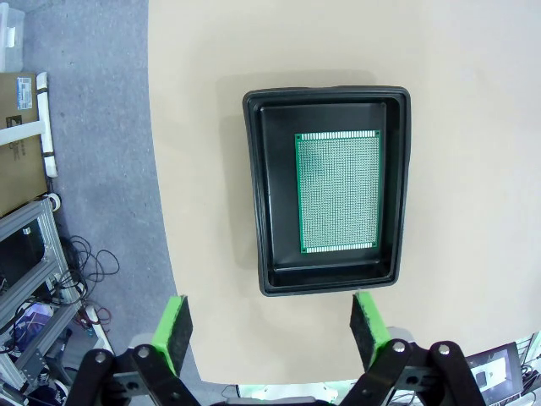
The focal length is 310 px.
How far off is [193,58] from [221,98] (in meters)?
0.045

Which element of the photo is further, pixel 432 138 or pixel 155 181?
pixel 155 181

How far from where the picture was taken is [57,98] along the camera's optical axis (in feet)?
3.449

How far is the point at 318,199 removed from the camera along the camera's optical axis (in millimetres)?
284

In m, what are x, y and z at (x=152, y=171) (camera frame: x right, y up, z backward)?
(-0.481, 0.144, -1.170)

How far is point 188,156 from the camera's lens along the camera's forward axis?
0.894 feet

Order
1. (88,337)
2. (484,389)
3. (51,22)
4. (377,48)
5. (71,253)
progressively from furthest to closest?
(88,337), (71,253), (51,22), (484,389), (377,48)

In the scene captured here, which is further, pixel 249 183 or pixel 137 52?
pixel 137 52

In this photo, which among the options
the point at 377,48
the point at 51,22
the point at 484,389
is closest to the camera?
the point at 377,48

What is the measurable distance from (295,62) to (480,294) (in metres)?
0.371

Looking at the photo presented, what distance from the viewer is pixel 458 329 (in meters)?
0.351

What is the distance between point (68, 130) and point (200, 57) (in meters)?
1.218

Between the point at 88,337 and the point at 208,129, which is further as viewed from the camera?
the point at 88,337

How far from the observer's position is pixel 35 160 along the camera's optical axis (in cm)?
106.7

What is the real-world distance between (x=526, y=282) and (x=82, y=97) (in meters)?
1.506

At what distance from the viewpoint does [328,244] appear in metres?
0.301

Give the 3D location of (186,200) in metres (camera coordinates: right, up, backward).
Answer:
(-0.082, 0.006, -0.288)

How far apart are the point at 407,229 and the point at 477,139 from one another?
0.409 feet

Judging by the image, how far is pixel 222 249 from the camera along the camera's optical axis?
12.05 inches

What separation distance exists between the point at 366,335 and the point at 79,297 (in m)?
1.617

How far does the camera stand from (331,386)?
56.3 cm

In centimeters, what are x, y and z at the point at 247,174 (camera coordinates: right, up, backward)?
(-2.1, 3.0, -27.9)

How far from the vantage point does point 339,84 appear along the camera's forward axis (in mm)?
248
